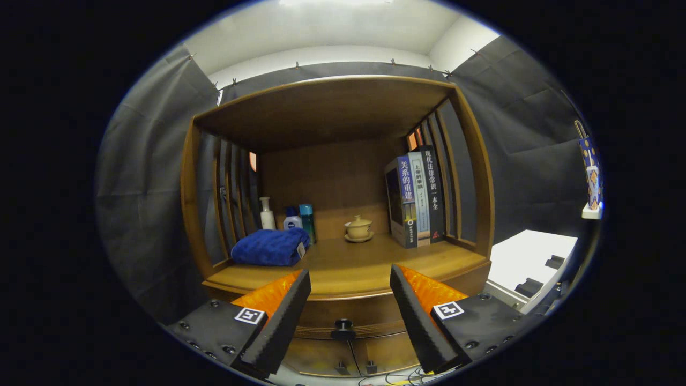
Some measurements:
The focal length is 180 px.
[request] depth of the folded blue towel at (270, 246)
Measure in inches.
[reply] Approx. 14.3 inches.
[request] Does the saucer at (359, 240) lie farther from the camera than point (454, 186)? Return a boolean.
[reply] True
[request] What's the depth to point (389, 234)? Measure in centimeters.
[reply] Approx. 58.4 centimeters.
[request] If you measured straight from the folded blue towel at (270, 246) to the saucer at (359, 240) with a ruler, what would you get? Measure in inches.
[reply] Approx. 10.3 inches.
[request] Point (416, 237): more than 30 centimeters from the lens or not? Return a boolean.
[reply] True
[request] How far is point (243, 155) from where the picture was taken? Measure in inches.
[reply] Approx. 20.6 inches.
